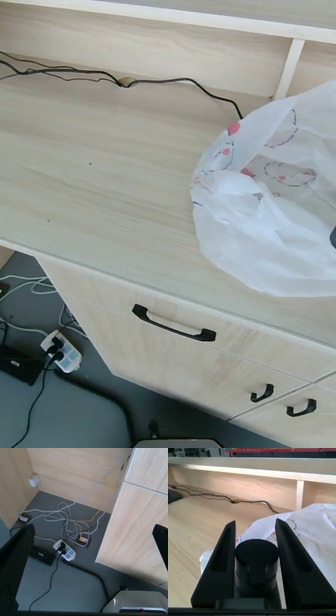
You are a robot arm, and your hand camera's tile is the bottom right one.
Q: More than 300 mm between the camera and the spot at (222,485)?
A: yes
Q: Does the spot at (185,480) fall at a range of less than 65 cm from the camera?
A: no
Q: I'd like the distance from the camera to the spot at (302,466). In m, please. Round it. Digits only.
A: 0.39
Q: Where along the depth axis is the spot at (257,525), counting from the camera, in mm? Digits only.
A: 347
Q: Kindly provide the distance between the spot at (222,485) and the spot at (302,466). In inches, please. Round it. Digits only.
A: 18
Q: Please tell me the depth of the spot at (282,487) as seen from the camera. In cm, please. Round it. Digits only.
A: 53
